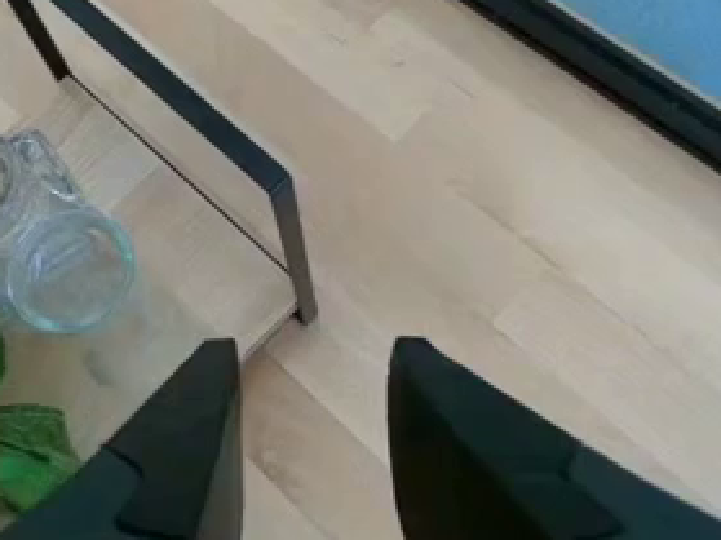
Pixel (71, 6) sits 32.2 centimetres from the camera.
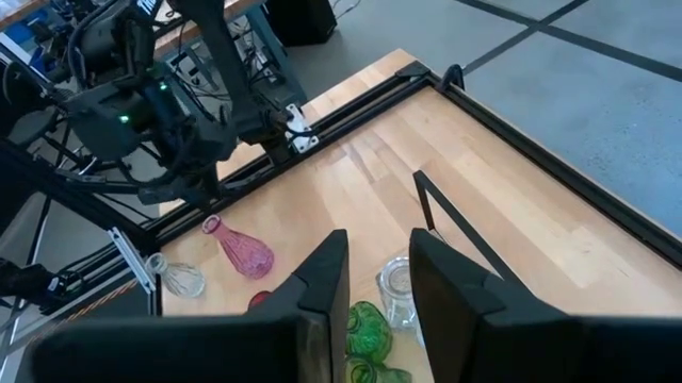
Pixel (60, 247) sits 230.7 centimetres from the camera.
